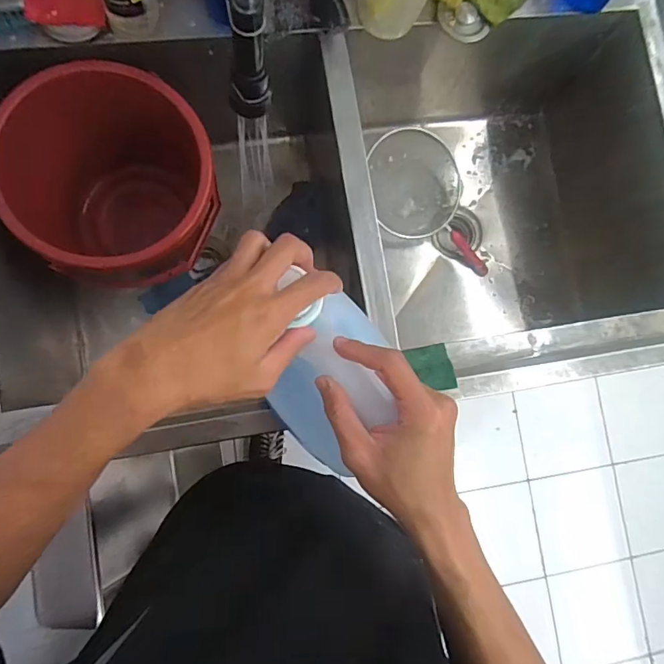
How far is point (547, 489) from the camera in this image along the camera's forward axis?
1.65 m

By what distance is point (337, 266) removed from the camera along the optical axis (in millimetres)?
982

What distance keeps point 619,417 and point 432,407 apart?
1.56 m

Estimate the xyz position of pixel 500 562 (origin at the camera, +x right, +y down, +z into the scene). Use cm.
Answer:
(55.1, 75.6, 158.0)

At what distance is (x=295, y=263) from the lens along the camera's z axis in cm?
36.3

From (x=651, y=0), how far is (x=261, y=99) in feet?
2.45

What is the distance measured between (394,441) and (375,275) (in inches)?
15.81

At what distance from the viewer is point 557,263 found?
1054 millimetres

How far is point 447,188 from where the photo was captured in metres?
1.04

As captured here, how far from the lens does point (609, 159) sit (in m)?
0.93

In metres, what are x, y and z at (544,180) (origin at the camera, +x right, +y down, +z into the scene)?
(0.467, -0.330, 1.080)

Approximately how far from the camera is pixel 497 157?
109.2 centimetres

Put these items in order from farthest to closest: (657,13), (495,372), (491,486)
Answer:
(491,486) > (657,13) > (495,372)

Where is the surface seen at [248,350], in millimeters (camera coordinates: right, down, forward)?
(-55, 12, 322)

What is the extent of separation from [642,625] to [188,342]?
1882 mm

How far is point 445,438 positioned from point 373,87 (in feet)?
3.17

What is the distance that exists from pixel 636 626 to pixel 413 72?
176.7 centimetres

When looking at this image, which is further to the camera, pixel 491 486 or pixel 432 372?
pixel 491 486

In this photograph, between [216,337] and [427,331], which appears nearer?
[216,337]

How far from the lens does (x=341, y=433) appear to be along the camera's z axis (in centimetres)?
35.0

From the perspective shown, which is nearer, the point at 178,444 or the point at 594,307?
the point at 178,444

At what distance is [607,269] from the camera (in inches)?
38.29

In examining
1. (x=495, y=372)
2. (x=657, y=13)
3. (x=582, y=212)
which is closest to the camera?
(x=495, y=372)
